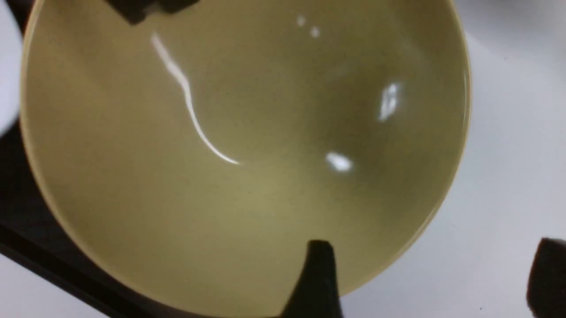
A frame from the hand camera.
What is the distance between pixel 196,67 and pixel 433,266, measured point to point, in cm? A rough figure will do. Roughly 24 centimeters.
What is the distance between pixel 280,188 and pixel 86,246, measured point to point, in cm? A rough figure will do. Roughly 12 centimeters.
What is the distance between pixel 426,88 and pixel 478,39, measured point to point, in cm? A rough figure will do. Roughly 13 centimeters.
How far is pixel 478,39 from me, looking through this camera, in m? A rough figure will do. Around 0.32 meters.
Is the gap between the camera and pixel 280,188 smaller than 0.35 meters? yes
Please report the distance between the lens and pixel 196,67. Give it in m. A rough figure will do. Its depth is about 0.26 meters.
